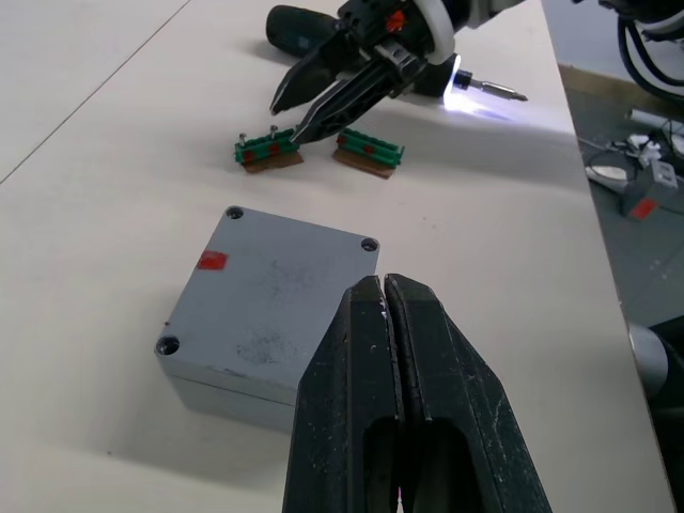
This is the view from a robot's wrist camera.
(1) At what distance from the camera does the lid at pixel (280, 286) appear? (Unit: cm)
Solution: 16.5 cm
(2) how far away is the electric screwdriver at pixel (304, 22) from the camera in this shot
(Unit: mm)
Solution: 359 mm
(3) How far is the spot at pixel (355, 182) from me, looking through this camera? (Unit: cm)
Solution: 29.6 cm
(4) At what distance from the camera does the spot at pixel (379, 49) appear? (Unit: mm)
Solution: 252 mm
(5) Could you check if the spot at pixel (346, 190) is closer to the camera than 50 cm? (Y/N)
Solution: Y
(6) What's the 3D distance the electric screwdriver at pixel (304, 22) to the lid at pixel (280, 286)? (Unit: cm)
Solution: 28.7 cm
